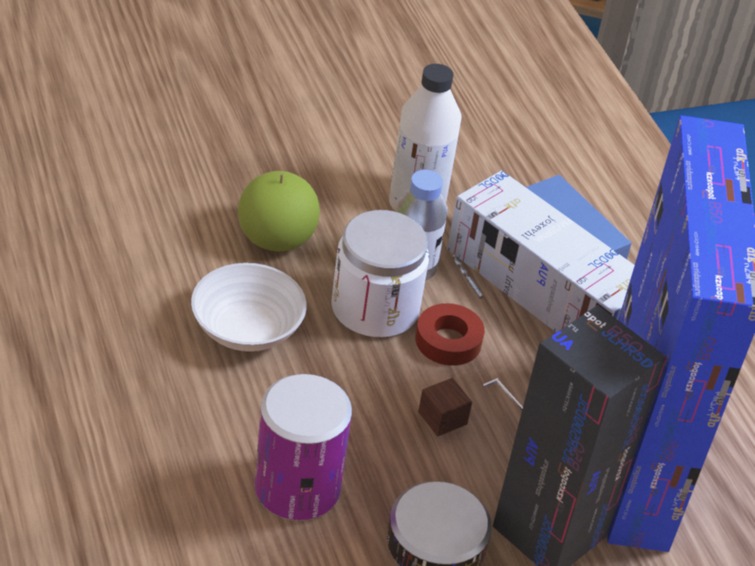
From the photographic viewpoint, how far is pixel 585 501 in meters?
1.254

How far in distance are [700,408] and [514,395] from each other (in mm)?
270

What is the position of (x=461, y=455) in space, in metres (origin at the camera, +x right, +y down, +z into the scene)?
(0.075, 0.154, 1.399)

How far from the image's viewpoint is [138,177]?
1.621 m

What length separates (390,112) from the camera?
174.3 cm

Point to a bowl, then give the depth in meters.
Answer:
(248, 306), 1.499 meters

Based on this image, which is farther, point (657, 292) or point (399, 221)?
point (399, 221)

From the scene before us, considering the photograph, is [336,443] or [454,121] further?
[454,121]

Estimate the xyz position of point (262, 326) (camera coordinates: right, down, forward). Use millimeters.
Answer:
(-109, 41, 1481)

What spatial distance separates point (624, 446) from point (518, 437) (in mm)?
84

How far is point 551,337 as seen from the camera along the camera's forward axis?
1192 mm

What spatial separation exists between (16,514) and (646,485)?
520mm

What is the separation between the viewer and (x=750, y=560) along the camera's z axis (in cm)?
134.9

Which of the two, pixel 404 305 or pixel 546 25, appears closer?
pixel 404 305

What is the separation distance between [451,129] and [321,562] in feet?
1.538

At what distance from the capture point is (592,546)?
4.388ft

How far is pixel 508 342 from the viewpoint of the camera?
150.6 centimetres

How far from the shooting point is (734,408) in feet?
4.840
